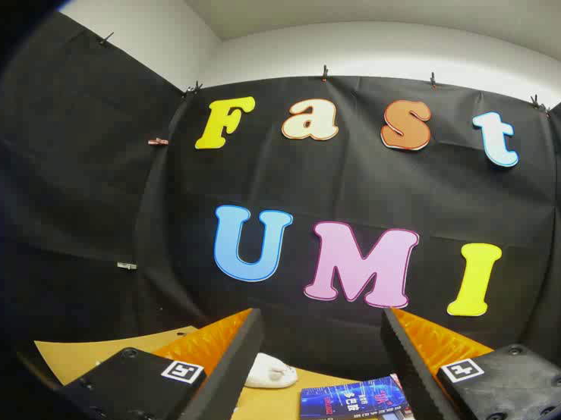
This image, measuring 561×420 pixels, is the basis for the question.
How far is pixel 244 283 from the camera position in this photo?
35.72 inches

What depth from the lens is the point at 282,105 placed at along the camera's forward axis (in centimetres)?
102.2

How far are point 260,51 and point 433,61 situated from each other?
3.723ft

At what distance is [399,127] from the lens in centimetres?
80.6

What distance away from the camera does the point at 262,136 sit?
3.334 feet

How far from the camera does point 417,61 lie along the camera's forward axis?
3.090 ft

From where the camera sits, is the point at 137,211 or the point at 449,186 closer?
the point at 449,186

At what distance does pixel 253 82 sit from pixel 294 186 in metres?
0.722

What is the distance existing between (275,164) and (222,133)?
37.0 cm

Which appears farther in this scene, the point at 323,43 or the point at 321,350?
the point at 323,43

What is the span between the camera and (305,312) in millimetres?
801

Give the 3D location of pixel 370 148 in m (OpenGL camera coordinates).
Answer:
(0.320, 0.260, -0.833)

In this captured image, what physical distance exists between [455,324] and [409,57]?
1.474 meters

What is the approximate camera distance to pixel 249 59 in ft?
4.634

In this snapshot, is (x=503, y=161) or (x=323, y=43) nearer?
(x=503, y=161)

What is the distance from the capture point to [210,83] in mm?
1488

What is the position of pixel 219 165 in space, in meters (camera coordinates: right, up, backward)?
(-0.273, 0.221, -1.065)

